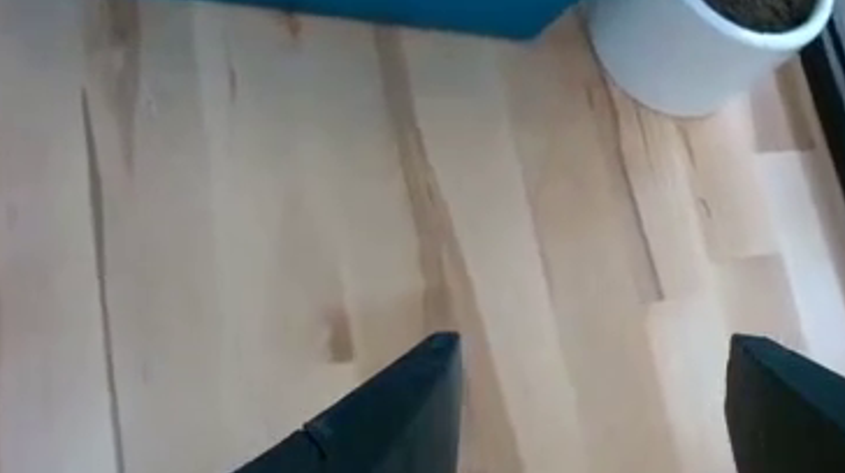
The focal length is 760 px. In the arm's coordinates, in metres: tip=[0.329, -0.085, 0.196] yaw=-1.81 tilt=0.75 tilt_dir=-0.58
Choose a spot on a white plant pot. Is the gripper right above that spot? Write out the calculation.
White plant pot: at (683, 59)
Spot straight below the gripper: (404, 462)
Gap right in the picture ≈ 0.109 m
Gap up in the picture ≈ 0.177 m
Picture right, in the arm's axes = (cos(yaw), sin(yaw)) = (cos(-1.81), sin(-1.81)) = (-0.237, -0.972)
Picture up, in the arm's axes = (-sin(yaw), cos(yaw)) = (0.972, -0.237)
Move = gap right × picture right + gap up × picture up = 0.109 × (-0.237, -0.972) + 0.177 × (0.972, -0.237) = (0.146, -0.148) m
Target = tip + move = (0.329, -0.085) + (0.146, -0.148) = (0.475, -0.233) m
Distance to move = √(0.146² + (-0.148)²) = 0.208 m
Lined up (within 0.02 m)? 0.208 ≥ 0.02, so no
